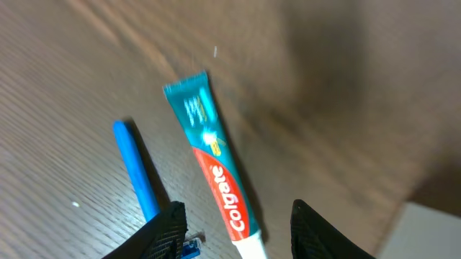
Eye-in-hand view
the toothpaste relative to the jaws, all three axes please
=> 33 mm to the left, 20 mm up, 99 mm forward
